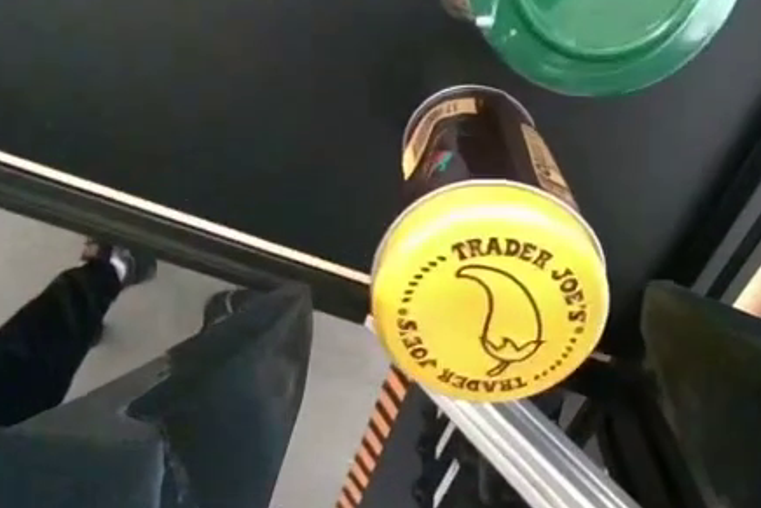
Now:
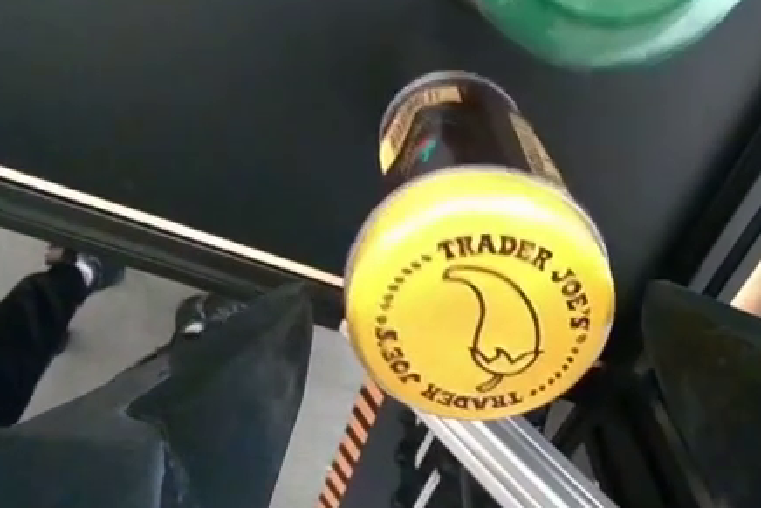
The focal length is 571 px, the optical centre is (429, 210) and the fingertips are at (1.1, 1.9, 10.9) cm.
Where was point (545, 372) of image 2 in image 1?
[547, 360]
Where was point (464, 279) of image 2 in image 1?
[474, 277]
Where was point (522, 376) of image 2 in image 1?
[526, 362]
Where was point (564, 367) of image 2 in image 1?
[564, 355]
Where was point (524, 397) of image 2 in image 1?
[528, 381]
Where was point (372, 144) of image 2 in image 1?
[396, 147]
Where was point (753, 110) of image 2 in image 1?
[756, 120]
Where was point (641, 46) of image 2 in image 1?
[631, 76]
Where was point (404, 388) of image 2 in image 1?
[422, 372]
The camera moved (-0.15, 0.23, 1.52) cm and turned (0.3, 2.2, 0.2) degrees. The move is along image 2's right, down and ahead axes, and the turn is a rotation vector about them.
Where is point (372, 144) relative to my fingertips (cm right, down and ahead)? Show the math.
Same point in image 1: (396, 147)
Lens distortion: small
With the camera's turn undone = (396, 147) rotated by (-0.3, -2.2, -0.2) degrees = (374, 150)
Shift in y = 150 − 144 = 6 px, too small to triangulate
Estimated depth ≈ 21.1 cm
Right of the camera = (x − centre x) × depth / focal length = (372 − 429) × 21.1 / 571 = -2.1 cm
Down from the camera = (y − centre y) × depth / focal length = (144 − 210) × 21.1 / 571 = -2.4 cm
From the fingertips = (right, down, depth) − fingertips = (-2.1, -2.4, 21.1) − (1.1, 1.9, 10.9) = (-3.2, -4.3, 10.2) cm
Would the fingertips close on that exact spot? no
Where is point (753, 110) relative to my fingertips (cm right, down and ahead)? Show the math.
Same point in image 1: (756, 120)
Lens distortion: small
With the camera's turn undone = (756, 120) rotated by (-0.3, -2.2, -0.2) degrees = (727, 124)
Shift in x = 727 − 753 = -26 px
Pixels from centre = 727 − 429 = 298 px
Depth = (focal length × move right − pixels from centre × move ahead) / shift = (571 × (-0.15) − 298 × 1.52) / (-26) = (-85.65 − 452.96) / (-26) = -538.61 / (-26) = 20.7 cm
Right of the camera ≈ 11.9 cm
Down from the camera ≈ -3.7 cm
From the fingertips = (right, down, depth) − fingertips = (11.9, -3.7, 20.7) − (1.1, 1.9, 10.9) = (10.8, -5.6, 9.8) cm
Would the fingertips close on that exact spot? no
